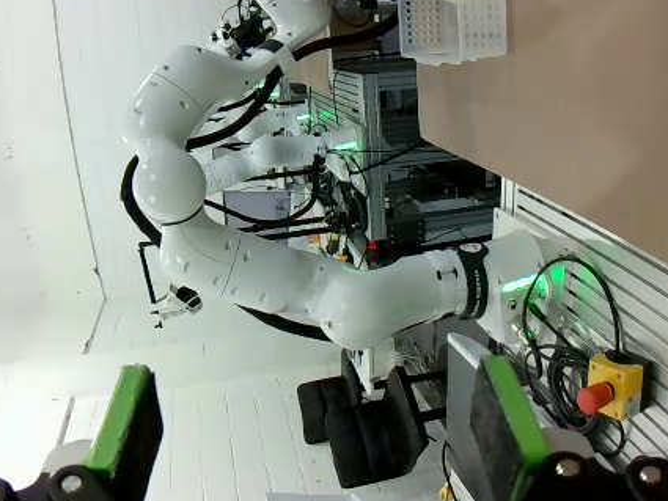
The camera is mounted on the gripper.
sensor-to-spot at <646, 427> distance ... 0.69 meters.
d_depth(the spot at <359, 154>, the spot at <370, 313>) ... 1.18 meters.
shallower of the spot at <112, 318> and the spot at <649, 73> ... The spot at <649, 73>.
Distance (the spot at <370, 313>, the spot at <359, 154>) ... 1.26 meters.
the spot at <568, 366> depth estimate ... 0.84 meters.
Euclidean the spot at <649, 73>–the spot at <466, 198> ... 1.89 meters.
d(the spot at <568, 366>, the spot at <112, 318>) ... 3.81 meters.
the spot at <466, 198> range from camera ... 2.32 meters.
